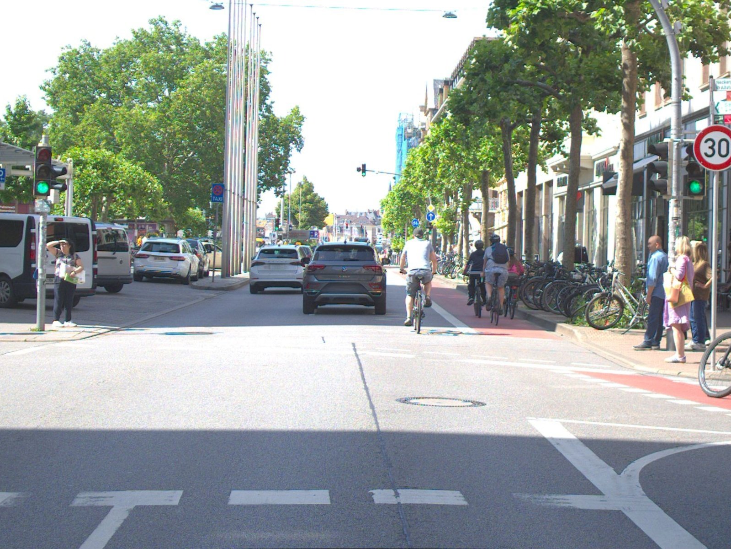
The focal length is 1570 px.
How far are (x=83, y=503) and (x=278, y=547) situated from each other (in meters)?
1.77

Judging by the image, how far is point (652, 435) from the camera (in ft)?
42.5

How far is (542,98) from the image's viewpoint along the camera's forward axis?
4216 centimetres

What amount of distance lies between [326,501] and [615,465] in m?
2.79

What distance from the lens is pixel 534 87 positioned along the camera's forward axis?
41096 millimetres

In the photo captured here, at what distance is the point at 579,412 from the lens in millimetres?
14565

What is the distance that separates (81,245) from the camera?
27.1 m

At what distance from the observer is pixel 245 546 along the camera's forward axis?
7995 mm

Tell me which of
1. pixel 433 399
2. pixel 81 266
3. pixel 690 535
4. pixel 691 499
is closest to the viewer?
pixel 690 535

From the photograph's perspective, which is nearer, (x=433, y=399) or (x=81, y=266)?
(x=433, y=399)

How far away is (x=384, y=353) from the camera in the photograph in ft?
68.7

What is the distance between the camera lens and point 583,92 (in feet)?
137

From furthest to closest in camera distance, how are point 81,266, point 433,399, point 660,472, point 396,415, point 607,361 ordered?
point 81,266 → point 607,361 → point 433,399 → point 396,415 → point 660,472

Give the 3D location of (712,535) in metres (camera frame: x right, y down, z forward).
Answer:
(1.91, 1.43, 8.65)

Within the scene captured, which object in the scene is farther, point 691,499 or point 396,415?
point 396,415

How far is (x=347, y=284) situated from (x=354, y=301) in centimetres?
57

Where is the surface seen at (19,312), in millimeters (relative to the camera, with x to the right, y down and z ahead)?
(-6616, 722, 29886)

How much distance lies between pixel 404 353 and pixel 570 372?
2.60m

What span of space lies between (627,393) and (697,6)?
10.8 m

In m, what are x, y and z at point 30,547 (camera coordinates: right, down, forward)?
(-1.73, 1.40, 8.07)

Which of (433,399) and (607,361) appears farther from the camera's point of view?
(607,361)

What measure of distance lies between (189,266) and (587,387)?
35056 millimetres

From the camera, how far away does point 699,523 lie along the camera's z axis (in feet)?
29.7
